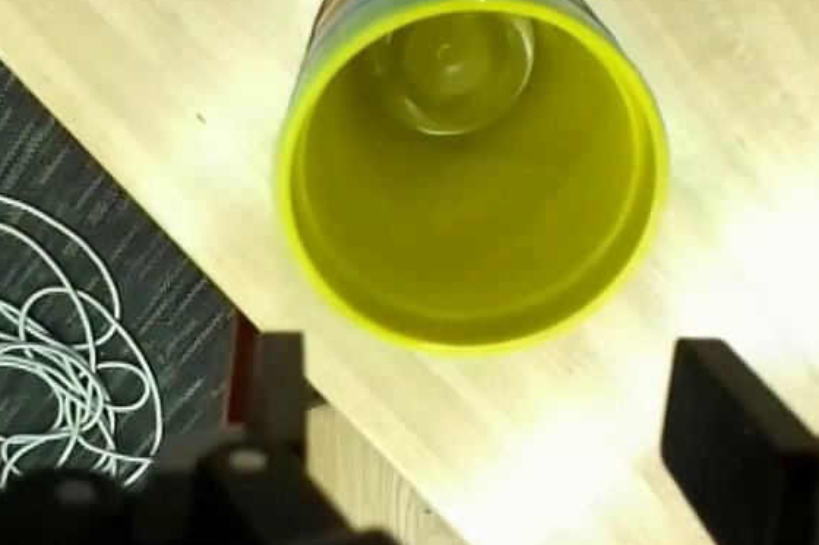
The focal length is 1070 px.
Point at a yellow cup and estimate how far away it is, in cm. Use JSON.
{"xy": [471, 170], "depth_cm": 34.8}
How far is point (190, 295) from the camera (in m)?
1.666
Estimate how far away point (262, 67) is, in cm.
50.0
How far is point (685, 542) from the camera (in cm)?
59.5
